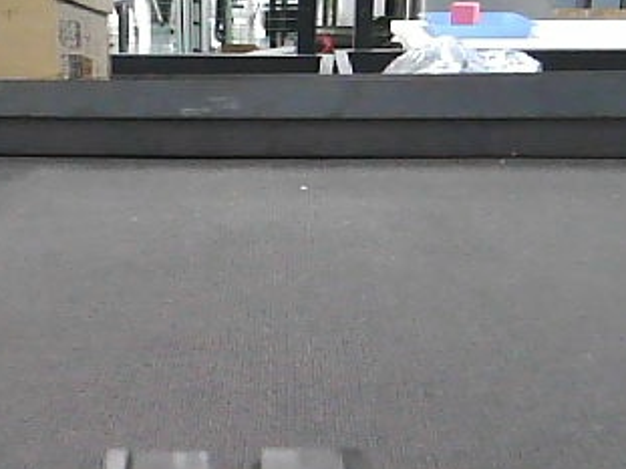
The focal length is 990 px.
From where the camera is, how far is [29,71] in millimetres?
983

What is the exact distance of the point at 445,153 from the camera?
0.982 m

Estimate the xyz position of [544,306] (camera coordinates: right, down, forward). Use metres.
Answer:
(0.141, 0.045, 0.624)

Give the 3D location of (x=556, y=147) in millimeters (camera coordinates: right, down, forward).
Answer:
(232, -83, 980)

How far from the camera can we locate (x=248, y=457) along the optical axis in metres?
0.448

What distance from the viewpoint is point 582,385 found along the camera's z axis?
519 mm

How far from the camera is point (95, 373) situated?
528 millimetres

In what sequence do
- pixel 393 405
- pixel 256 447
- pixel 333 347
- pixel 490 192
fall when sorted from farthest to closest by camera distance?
1. pixel 490 192
2. pixel 333 347
3. pixel 393 405
4. pixel 256 447

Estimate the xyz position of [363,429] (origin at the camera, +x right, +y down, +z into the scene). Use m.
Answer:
(0.024, 0.093, 0.474)

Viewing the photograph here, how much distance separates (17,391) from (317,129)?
527mm

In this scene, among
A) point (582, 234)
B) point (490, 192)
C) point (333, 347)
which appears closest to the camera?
point (333, 347)

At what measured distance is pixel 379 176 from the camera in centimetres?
91.2

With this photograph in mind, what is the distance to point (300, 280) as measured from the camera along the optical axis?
0.662m

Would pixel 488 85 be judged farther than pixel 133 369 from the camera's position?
Yes

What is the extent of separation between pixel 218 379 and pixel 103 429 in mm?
75

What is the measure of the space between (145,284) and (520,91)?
1.524 ft

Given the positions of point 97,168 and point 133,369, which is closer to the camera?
point 133,369

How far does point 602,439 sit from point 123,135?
63.0 cm

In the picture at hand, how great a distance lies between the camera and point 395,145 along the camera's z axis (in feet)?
3.214

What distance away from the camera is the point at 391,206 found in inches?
32.53

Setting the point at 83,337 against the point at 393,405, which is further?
the point at 83,337

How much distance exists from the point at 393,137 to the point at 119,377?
0.518 metres

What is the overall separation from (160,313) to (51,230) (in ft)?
0.631
